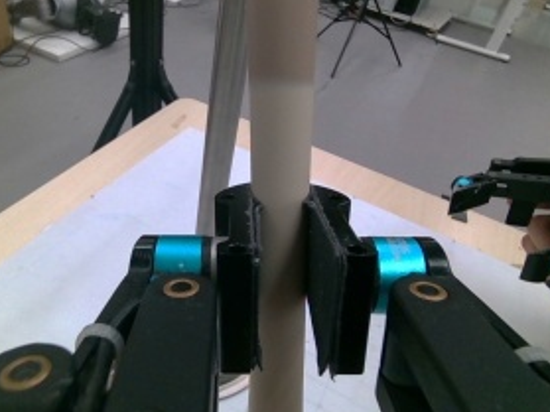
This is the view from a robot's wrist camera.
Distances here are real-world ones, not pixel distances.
1. Compute the norm of the vector from pixel (545, 18) to pixel (405, 119).
They're about 3.16 metres apart.
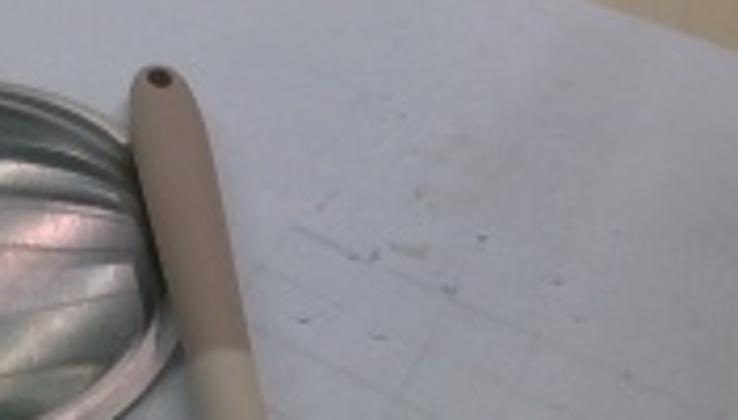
2. Compute the norm of the vector from the handle at (236, 388) to pixel (673, 65).
They're about 0.25 metres apart.
